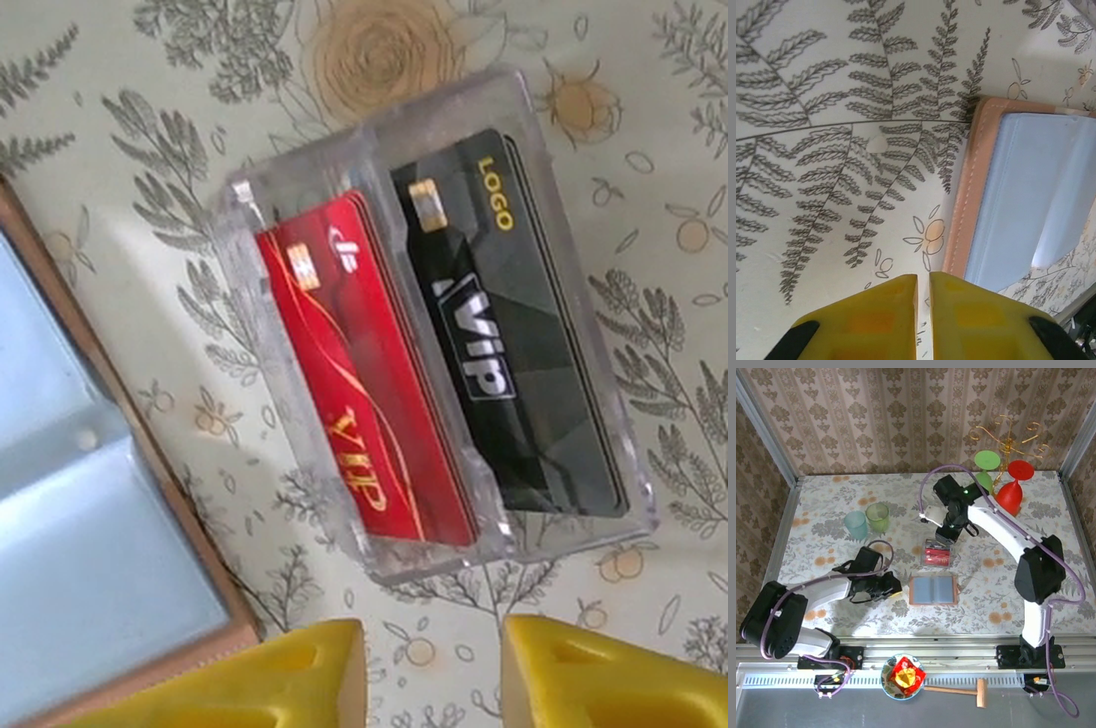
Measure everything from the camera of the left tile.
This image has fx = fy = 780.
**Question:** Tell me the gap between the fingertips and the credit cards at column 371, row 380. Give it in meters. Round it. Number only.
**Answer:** 0.10

